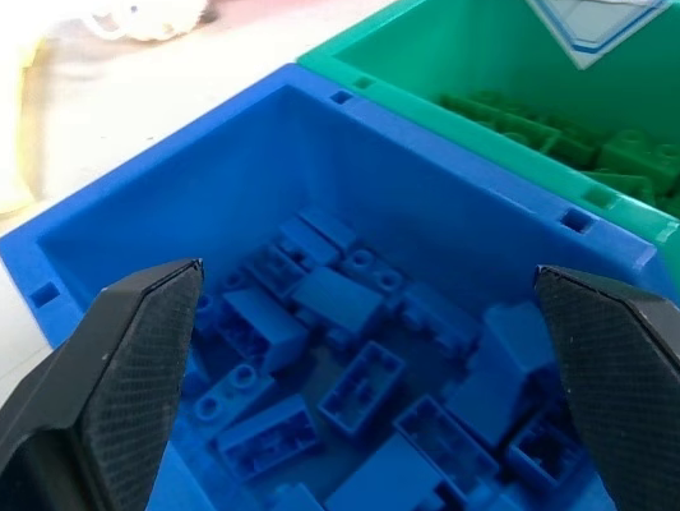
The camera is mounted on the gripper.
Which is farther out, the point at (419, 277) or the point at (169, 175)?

The point at (419, 277)

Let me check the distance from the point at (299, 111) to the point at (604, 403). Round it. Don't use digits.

Seventeen centimetres

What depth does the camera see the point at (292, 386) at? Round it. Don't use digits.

Twenty centimetres

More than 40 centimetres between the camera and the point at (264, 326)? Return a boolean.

False

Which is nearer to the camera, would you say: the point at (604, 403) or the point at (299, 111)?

The point at (604, 403)

